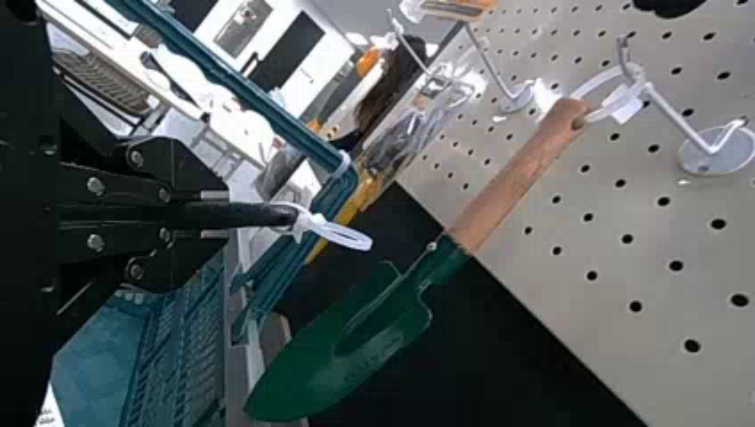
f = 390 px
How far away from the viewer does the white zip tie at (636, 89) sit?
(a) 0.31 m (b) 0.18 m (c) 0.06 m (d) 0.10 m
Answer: (b) 0.18 m
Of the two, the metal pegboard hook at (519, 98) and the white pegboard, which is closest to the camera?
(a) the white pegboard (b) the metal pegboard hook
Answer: (a) the white pegboard
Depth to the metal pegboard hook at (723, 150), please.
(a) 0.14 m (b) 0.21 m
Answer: (b) 0.21 m
